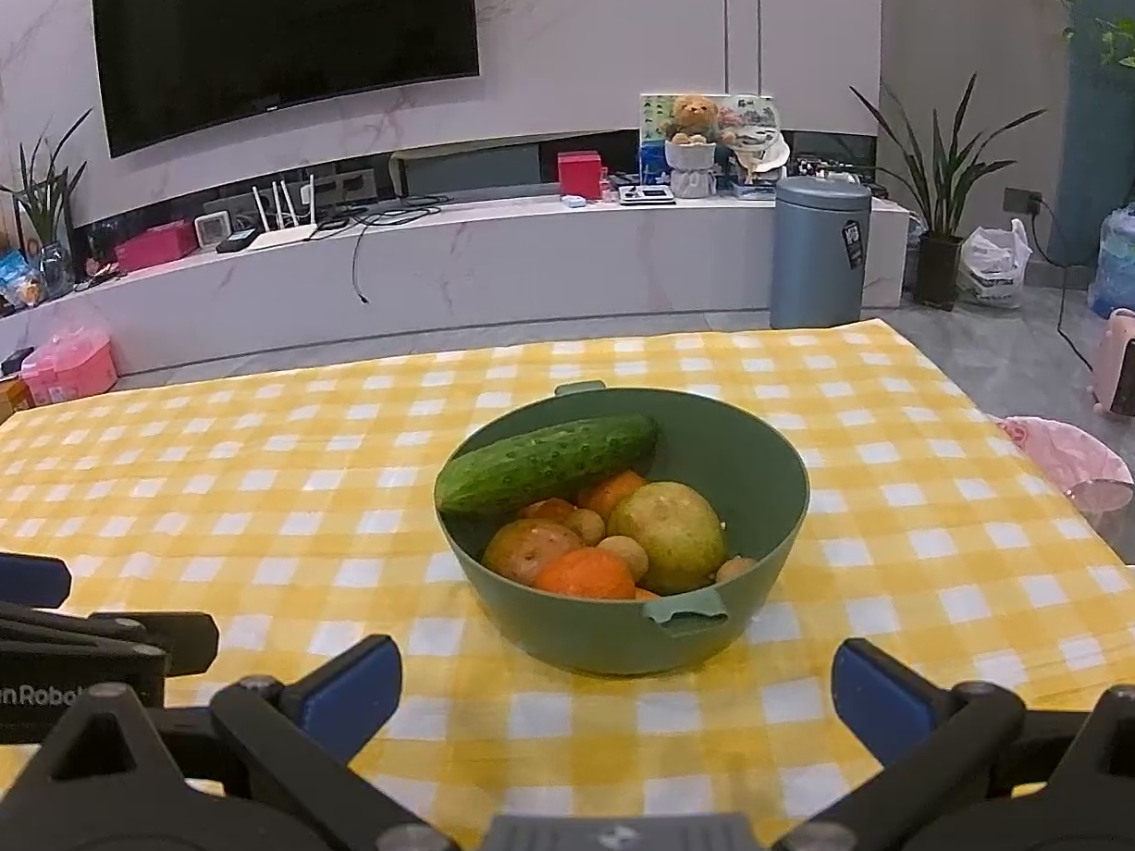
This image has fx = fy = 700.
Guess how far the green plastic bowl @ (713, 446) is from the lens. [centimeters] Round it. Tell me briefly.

43 cm.

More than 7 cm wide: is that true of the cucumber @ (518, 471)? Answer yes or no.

No.

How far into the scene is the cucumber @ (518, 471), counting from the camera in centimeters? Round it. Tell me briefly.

Depth: 35 cm.

